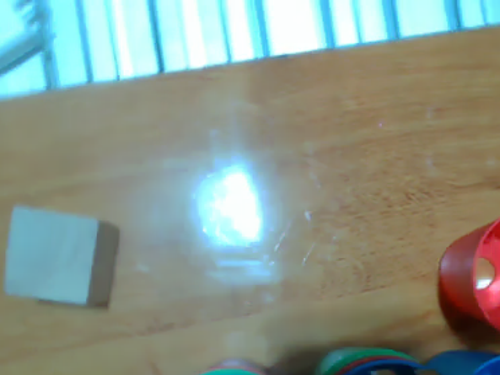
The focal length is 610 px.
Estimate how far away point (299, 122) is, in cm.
40.8
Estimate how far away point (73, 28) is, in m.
0.400
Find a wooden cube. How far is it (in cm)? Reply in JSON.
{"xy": [61, 250], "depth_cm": 34.2}
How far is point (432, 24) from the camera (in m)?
0.421
